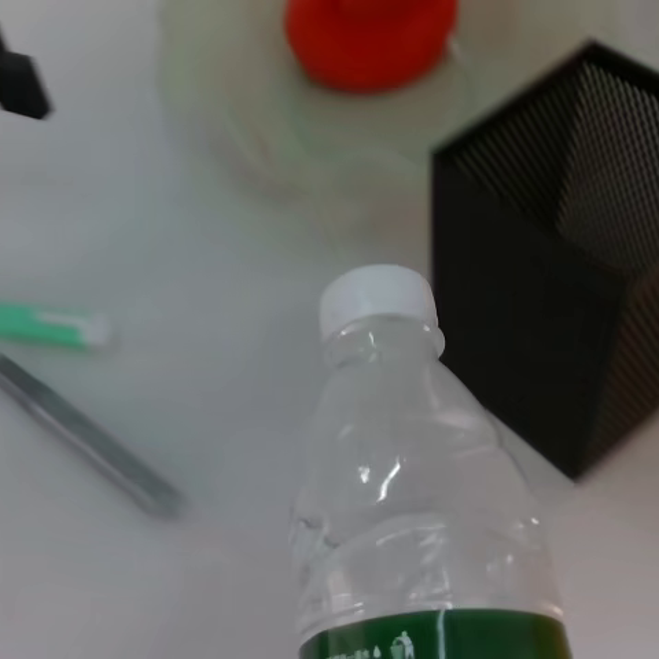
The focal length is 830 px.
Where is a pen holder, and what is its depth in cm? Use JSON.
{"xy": [547, 191], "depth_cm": 29.6}
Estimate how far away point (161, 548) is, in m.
0.31
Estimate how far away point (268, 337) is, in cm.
35.6
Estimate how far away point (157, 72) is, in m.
0.47
